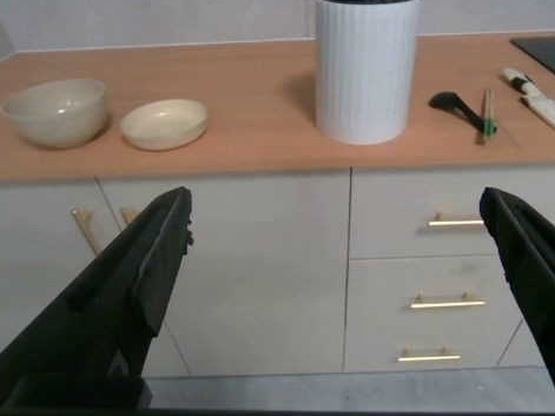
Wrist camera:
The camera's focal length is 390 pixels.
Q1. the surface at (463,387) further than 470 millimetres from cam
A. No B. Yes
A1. B.

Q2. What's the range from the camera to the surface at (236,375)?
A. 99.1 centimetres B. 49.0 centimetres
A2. A.

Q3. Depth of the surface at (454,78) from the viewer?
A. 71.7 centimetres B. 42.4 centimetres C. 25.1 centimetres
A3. A.

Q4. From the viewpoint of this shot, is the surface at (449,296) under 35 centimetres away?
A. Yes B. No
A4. B.

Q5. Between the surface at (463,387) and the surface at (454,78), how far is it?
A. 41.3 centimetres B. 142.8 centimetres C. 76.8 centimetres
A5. C.

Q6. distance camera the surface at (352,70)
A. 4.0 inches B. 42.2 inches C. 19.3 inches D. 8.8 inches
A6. C.

